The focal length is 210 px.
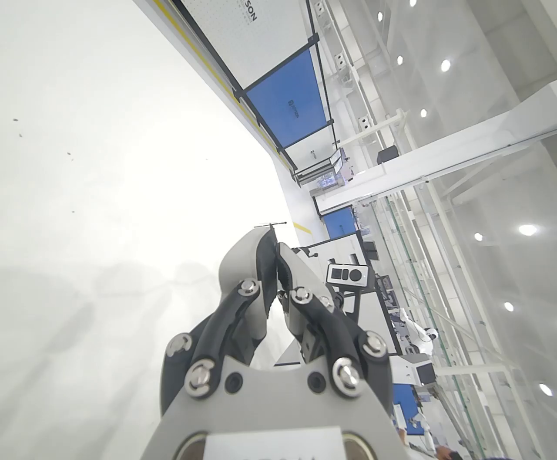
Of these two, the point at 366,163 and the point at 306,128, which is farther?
the point at 366,163

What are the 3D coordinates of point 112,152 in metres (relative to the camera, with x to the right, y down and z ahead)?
(-0.160, -0.088, 0.189)

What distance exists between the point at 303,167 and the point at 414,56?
2974 millimetres

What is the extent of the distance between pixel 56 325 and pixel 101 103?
0.207 metres

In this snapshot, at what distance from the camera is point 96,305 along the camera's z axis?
0.471 feet

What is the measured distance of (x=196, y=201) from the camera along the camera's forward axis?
0.279 m

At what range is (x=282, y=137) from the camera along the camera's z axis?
9.932ft

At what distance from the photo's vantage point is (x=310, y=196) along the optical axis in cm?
466.1

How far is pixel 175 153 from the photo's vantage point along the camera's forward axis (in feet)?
0.884

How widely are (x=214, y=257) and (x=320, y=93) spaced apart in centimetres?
300.4

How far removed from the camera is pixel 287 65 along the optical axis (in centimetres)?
201.4

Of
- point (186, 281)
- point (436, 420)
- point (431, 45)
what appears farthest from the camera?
point (436, 420)

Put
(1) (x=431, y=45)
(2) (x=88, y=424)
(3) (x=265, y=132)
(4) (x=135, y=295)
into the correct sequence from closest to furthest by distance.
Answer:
(2) (x=88, y=424)
(4) (x=135, y=295)
(3) (x=265, y=132)
(1) (x=431, y=45)

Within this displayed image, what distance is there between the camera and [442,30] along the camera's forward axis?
3.013 metres

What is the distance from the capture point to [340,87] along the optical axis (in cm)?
483.2

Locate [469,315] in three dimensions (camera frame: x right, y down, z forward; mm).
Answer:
(4031, 1492, 4016)

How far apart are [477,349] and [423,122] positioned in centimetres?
486.5

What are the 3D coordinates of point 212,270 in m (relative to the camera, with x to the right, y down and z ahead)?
(-0.087, 0.037, 0.265)

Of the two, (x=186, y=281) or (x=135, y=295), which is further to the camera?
(x=186, y=281)

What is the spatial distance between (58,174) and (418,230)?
5772 mm

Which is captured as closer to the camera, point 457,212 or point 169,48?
point 169,48

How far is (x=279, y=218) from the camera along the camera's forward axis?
610 mm

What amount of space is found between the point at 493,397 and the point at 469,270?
2557 millimetres
